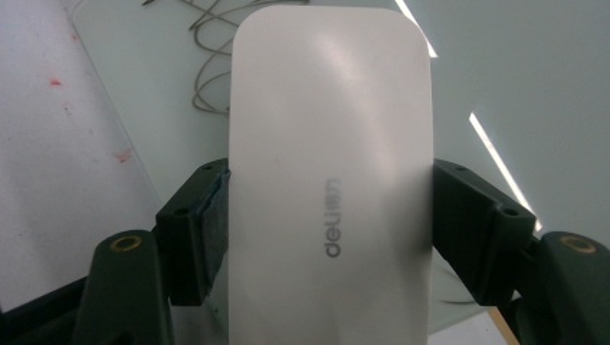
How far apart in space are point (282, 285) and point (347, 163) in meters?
0.041

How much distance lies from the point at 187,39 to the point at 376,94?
95 millimetres

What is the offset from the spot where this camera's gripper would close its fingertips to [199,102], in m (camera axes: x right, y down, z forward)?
(-0.056, -0.040, 0.028)

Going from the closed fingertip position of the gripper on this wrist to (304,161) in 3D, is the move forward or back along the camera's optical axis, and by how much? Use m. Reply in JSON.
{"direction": "back", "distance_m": 0.019}

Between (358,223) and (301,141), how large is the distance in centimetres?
3.0

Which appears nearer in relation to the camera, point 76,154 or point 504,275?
point 504,275

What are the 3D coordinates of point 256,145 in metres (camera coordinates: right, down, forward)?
(-0.014, -0.008, 0.094)

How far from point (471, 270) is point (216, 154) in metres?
0.106

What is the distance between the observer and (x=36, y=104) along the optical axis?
0.424 ft

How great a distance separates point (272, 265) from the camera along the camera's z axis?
0.304ft

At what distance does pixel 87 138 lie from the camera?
0.137 metres

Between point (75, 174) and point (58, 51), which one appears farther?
point (58, 51)

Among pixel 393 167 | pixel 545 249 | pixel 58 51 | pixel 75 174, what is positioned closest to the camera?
pixel 545 249

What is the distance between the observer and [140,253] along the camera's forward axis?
6.2cm

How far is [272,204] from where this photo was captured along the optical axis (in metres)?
0.093

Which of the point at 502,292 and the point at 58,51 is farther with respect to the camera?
the point at 58,51

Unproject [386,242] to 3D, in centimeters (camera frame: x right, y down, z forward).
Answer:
(2.5, 2.0, 9.3)

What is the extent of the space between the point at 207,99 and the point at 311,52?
0.206 feet

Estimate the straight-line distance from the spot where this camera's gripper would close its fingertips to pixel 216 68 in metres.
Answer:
0.077

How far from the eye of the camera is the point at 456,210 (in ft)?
0.279

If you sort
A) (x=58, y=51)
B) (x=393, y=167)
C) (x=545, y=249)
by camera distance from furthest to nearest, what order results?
1. (x=58, y=51)
2. (x=393, y=167)
3. (x=545, y=249)

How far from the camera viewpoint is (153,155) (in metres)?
0.147

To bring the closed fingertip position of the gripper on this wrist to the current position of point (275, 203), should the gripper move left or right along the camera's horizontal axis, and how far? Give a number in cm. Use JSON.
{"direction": "left", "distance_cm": 1.7}

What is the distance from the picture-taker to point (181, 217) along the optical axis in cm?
6.7

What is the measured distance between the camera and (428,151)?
0.314 ft

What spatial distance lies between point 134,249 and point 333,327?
0.197 ft

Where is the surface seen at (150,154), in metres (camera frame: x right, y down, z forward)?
(-0.072, -0.009, 0.147)
